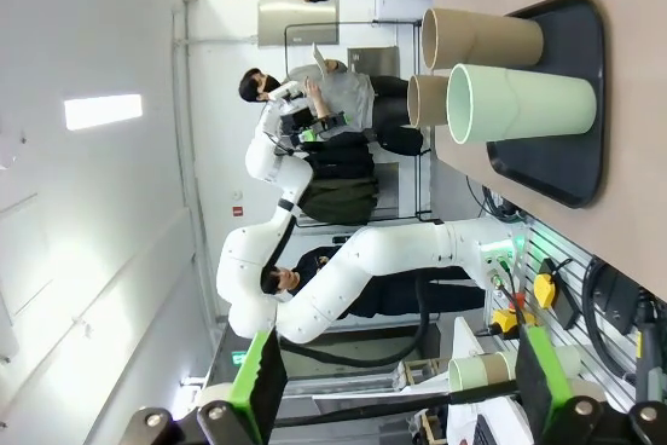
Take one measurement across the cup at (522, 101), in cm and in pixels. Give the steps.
Actual size ~ 7.1 cm
Edge pixels: (522, 71), (522, 137)
Apparent size = 137 - 71 = 66 px
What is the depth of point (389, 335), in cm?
516.0
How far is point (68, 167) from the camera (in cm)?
226.0
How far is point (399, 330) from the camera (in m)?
5.17
